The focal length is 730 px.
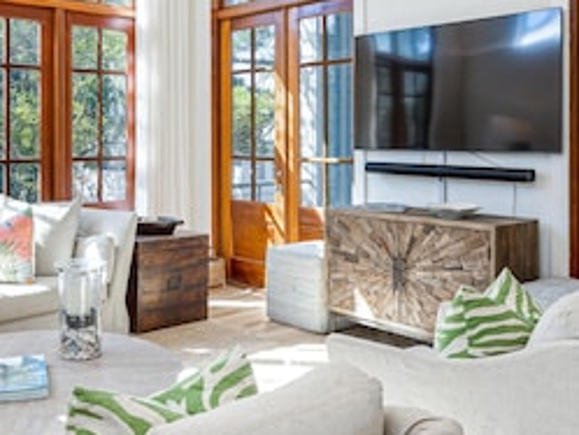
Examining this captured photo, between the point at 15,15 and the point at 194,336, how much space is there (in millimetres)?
2688

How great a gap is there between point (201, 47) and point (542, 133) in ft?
10.3

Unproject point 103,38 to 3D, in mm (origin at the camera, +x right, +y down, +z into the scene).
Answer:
(-1524, -1464, 5760)

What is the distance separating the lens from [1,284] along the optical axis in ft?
13.0

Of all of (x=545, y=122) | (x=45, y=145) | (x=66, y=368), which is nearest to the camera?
(x=66, y=368)

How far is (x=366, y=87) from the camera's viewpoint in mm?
4852

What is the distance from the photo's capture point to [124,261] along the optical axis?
4450mm

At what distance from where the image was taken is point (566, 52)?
403 centimetres

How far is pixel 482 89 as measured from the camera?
4273 millimetres

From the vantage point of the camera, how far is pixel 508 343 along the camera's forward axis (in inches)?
84.8

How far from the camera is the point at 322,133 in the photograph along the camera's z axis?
17.8ft

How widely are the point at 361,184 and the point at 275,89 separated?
1171 mm

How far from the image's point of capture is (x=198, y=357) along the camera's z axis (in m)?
4.16

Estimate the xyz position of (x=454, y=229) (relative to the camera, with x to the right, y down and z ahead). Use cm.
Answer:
(85, 5, 400)

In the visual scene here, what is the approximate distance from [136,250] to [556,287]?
243 cm

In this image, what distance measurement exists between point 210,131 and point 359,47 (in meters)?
1.81

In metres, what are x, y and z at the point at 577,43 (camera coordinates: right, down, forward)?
(1.52, -0.94, 4.01)

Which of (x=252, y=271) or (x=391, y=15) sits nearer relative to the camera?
(x=391, y=15)

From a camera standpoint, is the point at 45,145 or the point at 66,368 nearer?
the point at 66,368

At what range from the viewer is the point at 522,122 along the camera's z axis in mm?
4134

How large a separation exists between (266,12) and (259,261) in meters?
1.99

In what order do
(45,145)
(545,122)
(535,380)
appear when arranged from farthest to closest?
(45,145) → (545,122) → (535,380)

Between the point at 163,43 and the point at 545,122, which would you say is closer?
the point at 545,122
